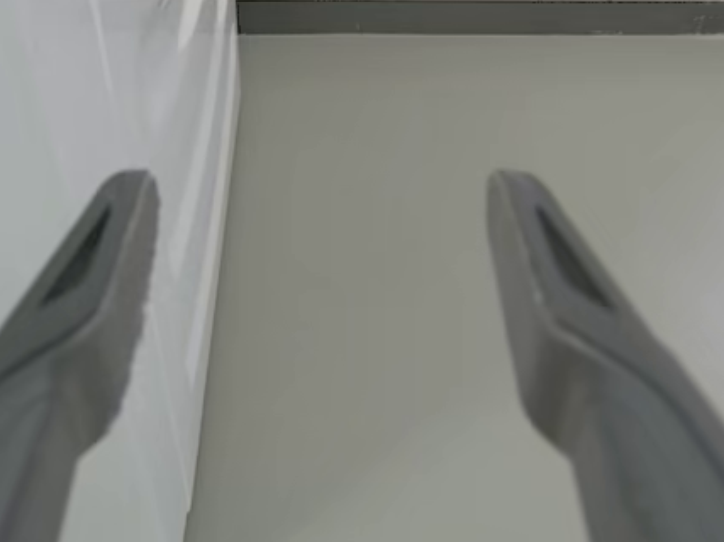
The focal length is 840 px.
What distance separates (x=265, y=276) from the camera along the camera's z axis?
0.68 metres

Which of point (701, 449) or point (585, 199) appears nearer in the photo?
point (701, 449)

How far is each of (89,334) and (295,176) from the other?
679 mm

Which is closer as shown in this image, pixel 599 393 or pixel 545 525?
pixel 599 393

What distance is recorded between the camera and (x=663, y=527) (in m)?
0.07

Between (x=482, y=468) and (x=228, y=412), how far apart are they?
0.17 meters

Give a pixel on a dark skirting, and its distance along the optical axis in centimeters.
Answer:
(550,14), 88.7 centimeters

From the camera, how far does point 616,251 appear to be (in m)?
0.70

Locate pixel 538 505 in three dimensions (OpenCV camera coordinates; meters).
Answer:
(0.110, 0.145, 0.559)

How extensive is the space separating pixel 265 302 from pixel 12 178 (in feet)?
1.39

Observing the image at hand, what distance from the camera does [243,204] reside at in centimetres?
73.0

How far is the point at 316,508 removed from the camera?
0.55 metres

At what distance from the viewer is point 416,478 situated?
1.865 ft

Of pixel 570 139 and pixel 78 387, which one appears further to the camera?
pixel 570 139

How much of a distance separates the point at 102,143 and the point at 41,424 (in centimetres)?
22.2

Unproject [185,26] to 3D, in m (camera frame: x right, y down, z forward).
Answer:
(-0.100, -0.139, 0.457)

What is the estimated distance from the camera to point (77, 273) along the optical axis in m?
0.09

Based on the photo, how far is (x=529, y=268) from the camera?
9.6cm
